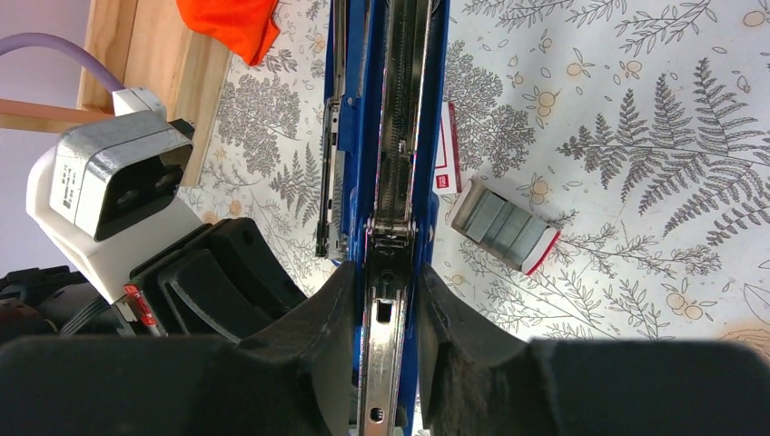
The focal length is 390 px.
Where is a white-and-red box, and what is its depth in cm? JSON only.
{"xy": [449, 150], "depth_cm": 29.4}
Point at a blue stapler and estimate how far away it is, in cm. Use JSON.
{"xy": [400, 136], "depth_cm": 11.8}
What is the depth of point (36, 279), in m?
0.24
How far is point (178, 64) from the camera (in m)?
0.41
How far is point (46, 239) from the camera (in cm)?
62.9
